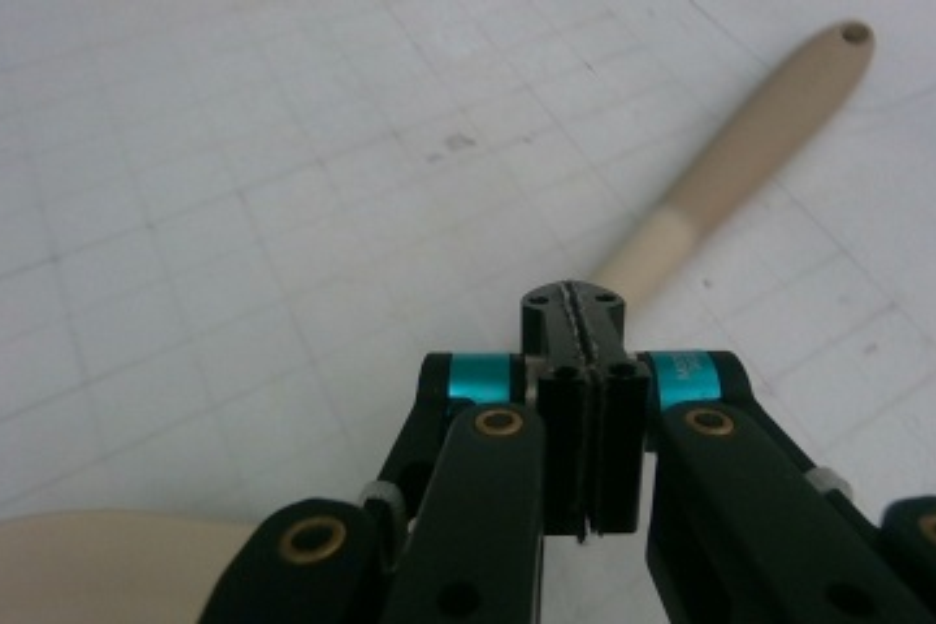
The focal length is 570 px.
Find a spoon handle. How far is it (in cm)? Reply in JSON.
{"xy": [724, 157], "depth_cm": 16.9}
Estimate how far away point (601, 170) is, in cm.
16.7
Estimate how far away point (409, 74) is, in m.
0.181
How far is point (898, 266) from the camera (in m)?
0.155
